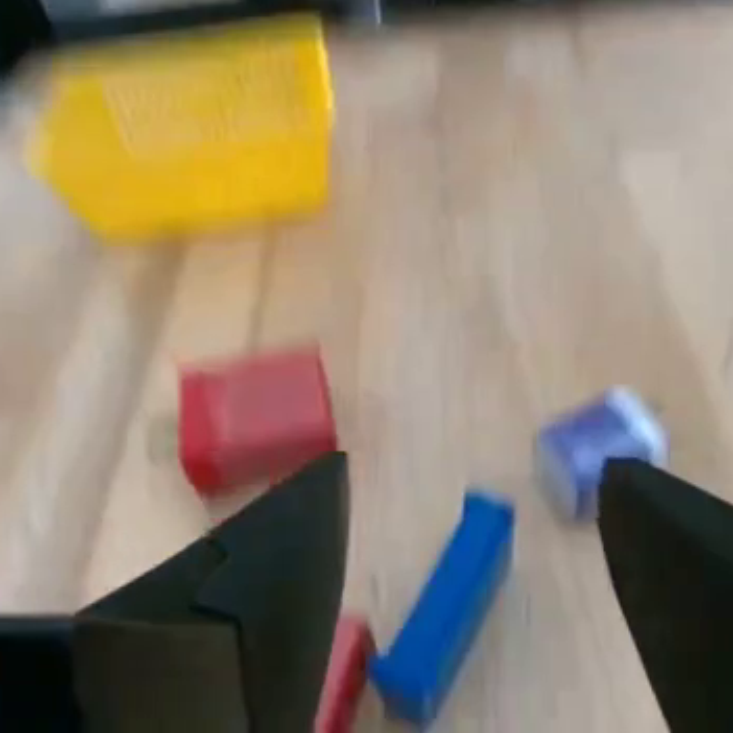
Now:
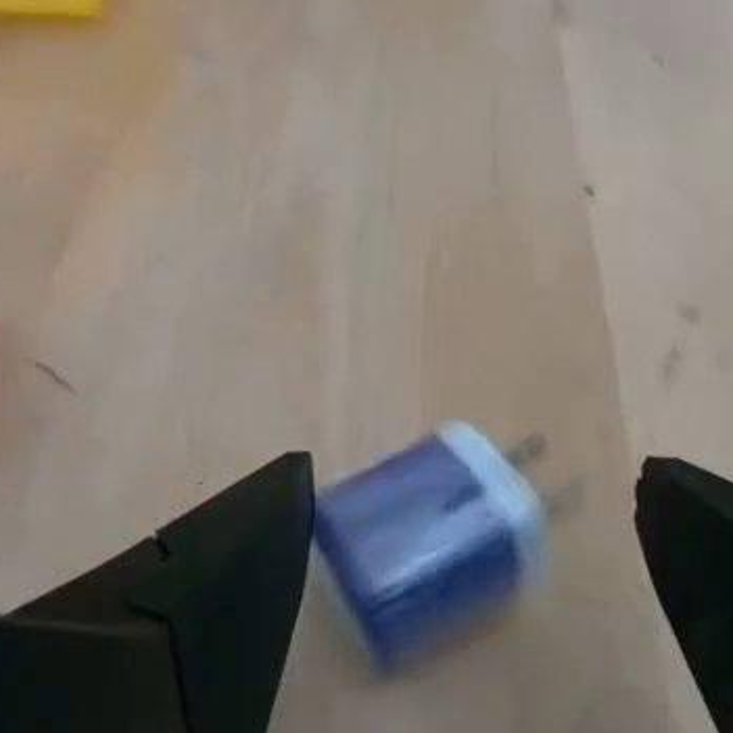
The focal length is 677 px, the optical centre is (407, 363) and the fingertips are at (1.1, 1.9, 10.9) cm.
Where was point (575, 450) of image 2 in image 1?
[682, 407]
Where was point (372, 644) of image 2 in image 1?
[577, 503]
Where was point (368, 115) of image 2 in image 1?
[507, 230]
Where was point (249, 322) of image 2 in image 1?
[475, 359]
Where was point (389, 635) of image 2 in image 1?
[587, 498]
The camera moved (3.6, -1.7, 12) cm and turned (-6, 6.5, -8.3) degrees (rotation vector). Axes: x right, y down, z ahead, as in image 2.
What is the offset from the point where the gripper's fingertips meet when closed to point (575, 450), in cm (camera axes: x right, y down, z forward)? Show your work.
In image 1: (682, 407)
Lens distortion: small
Without the rotation = (682, 407) rotated by (6, -6.5, 8.3) degrees = (592, 368)
Shift in y = 368 − 450 = -82 px
Pixels from centre = 368 − 363 = 5 px
Depth = (focal length × move down − pixels from centre × move ahead) / shift = (677 × (-1.7) − 5 × 12) / (-82) = (-1150.9 − 60) / (-82) = -1210.9 / (-82) = 14.8 cm
Right of the camera = (x − centre x) × depth / focal length = (575 − 407) × 14.8 / 677 = 3.7 cm
Down from the camera = (y − centre y) × depth / focal length = (450 − 363) × 14.8 / 677 = 1.9 cm
From the fingertips = (right, down, depth) − fingertips = (3.7, 1.9, 14.8) − (1.1, 1.9, 10.9) = (2.6, 0.0, 3.9) cm
Between the fingers? no
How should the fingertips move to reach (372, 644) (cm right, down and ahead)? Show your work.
In image 1: (577, 503)
Lens distortion: small
Without the rotation = (577, 503) rotated by (6, -6.5, 8.3) degrees = (479, 445)
Shift in y = 445 − 644 = -199 px
Pixels from centre = 445 − 363 = 82 px
Depth = (focal length × move down − pixels from centre × move ahead) / shift = (677 × (-1.7) − 82 × 12) / (-199) = (-1150.9 − 984) / (-199) = -2134.9 / (-199) = 10.7 cm
Right of the camera = (x − centre x) × depth / focal length = (372 − 407) × 10.7 / 677 = -0.6 cm
Down from the camera = (y − centre y) × depth / focal length = (644 − 363) × 10.7 / 677 = 4.4 cm
From the fingertips = (right, down, depth) − fingertips = (-0.6, 4.4, 10.7) − (1.1, 1.9, 10.9) = (-1.7, 2.5, -0.2) cm
Between the fingers? no
